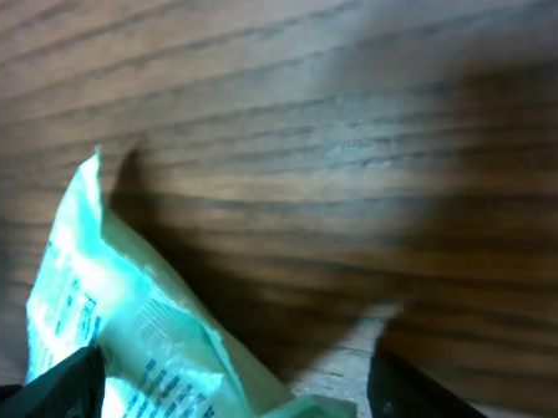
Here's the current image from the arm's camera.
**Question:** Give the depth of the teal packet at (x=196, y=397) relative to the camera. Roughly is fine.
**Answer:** 8 centimeters

